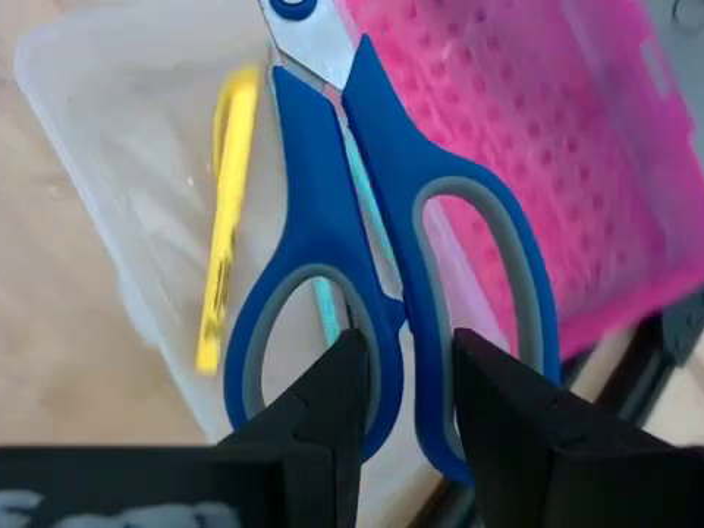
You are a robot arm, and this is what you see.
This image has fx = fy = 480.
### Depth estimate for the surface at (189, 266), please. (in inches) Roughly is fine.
8 inches.

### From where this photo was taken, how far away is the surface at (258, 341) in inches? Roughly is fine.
4 inches.

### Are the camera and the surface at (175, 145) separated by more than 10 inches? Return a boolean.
False

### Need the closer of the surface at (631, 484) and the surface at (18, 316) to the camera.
The surface at (631, 484).

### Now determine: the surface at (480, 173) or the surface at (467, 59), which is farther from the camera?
The surface at (467, 59).

